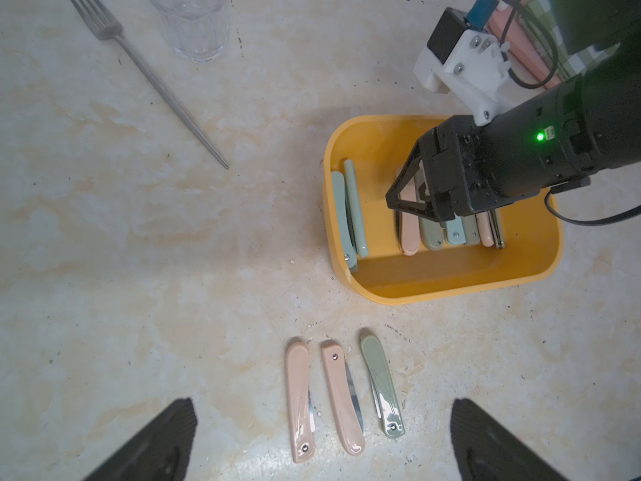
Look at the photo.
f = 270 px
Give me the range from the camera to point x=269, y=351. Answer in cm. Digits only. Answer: 25.6
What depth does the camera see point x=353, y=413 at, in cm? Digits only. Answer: 25.7
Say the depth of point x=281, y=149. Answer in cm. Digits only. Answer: 29.7
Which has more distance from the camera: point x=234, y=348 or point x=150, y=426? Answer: point x=234, y=348
